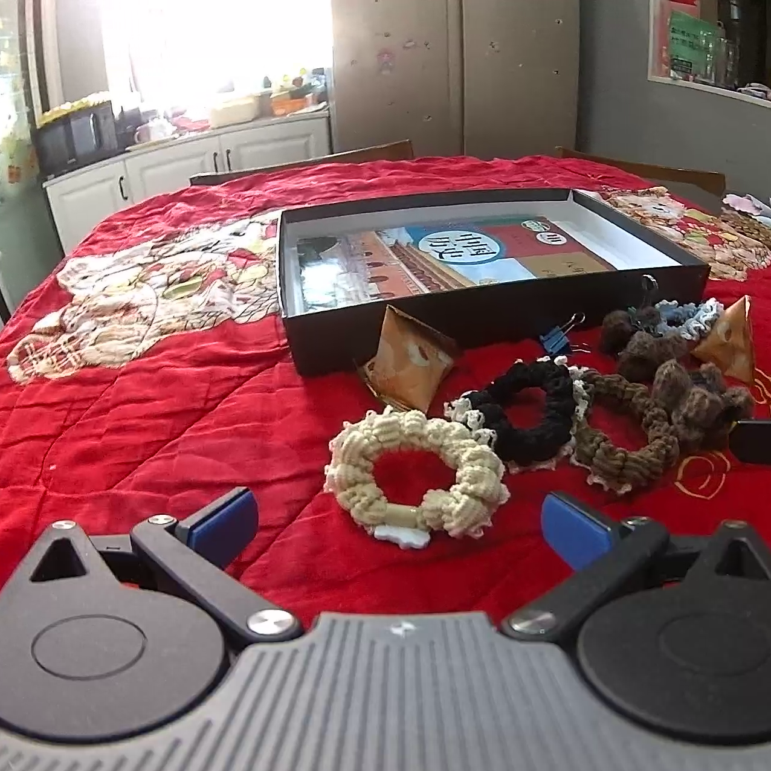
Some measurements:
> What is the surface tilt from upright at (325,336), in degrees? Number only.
3
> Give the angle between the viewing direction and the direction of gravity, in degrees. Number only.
50
